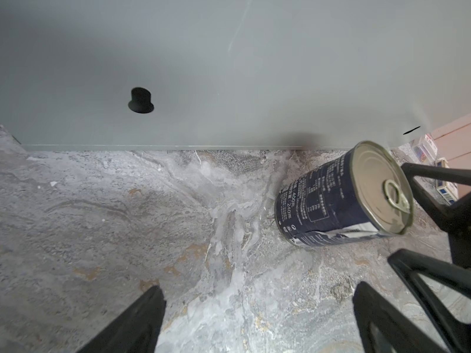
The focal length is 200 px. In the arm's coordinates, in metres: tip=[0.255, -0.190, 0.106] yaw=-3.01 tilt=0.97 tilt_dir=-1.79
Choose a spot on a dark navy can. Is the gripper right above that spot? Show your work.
Dark navy can: pixel (333, 199)
Spot straight below the gripper: (205, 287)
Gap right in the picture ≈ 0.075 m
Gap up in the picture ≈ 0.061 m
Picture right, in the arm's axes = (cos(yaw), sin(yaw)) = (cos(-3.01), sin(-3.01)) = (-0.991, -0.131)
Picture up, in the arm's axes = (-sin(yaw), cos(yaw)) = (0.131, -0.991)
Move = gap right × picture right + gap up × picture up = 0.075 × (-0.991, -0.131) + 0.061 × (0.131, -0.991) = (-0.066, -0.070) m
Goal = tip + move = (0.255, -0.190) + (-0.066, -0.070) = (0.189, -0.260) m
Length of the move = √((-0.066)² + (-0.070)²) = 0.096 m
Lined up (within 0.02 m)? 0.096 ≥ 0.02, so no
